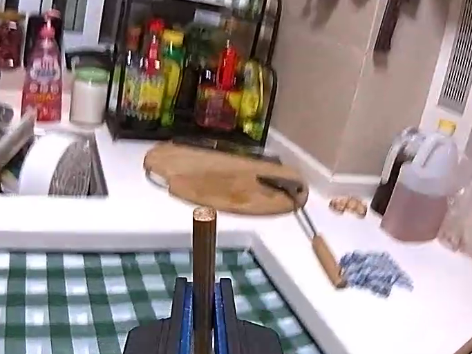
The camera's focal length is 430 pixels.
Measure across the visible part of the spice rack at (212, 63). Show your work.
Physical size: about 42.2 cm
Opposite edges: (112, 51), (275, 72)
Size in pixels = sqrt((275 - 112)^2 + (72 - 51)^2) = 164 px
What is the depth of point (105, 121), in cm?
109.5
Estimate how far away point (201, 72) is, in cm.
107.8
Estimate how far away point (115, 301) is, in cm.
56.3
